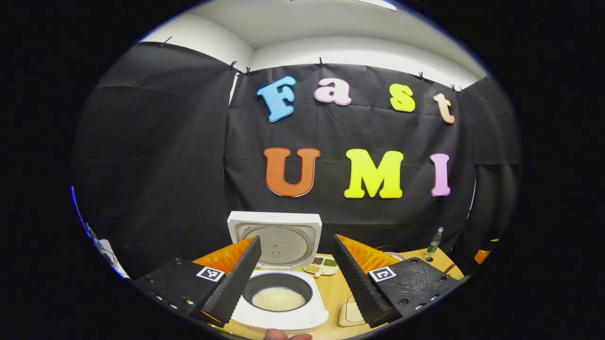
**Question:** Is the camera more than 1 m away from the spot at (333, 91)? Answer yes or no.
**Answer:** no

**Question:** Estimate, in the real 3D scene, the distance from the spot at (333, 91) to the spot at (431, 175). I need it in m. Tell me briefly.
**Answer:** Estimated: 0.807 m.

**Question:** The spot at (183, 131) is how far from the camera, in m? Tell me briefly.
**Answer:** 0.552 m from the camera.

**Question:** For my depth test, please say which of the spot at (307, 228) and the spot at (431, 175) is the farther object. Answer in a sentence.
**Answer:** I think the spot at (431, 175).

